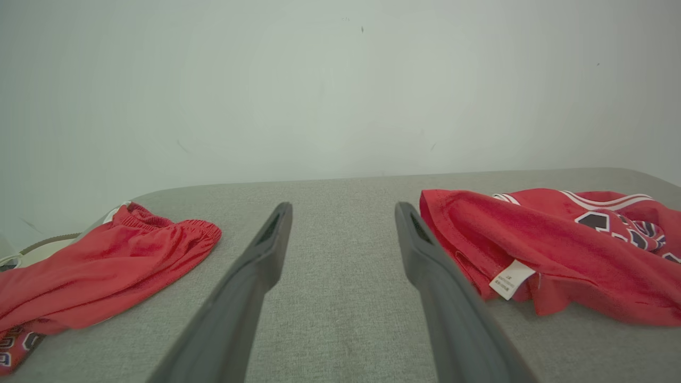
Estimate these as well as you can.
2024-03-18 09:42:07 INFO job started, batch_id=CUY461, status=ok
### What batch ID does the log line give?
CUY461

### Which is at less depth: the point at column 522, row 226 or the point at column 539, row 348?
The point at column 539, row 348, I think.

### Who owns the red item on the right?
The photo can't show who owns it, so I can't tell.

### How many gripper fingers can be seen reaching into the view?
Two

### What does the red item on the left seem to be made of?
It seems to be made of soft fabric.

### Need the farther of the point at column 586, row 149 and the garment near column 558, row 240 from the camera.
The point at column 586, row 149 is the farther one.

